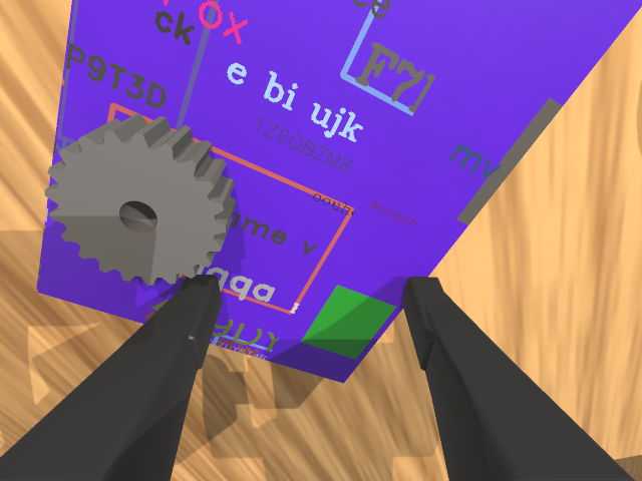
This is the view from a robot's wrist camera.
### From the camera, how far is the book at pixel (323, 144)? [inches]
4.0

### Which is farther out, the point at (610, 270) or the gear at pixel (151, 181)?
point at (610, 270)

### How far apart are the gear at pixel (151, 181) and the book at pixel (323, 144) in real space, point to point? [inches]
1.8

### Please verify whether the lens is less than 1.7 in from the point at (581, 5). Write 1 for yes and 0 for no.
0

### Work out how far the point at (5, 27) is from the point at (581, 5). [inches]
5.5

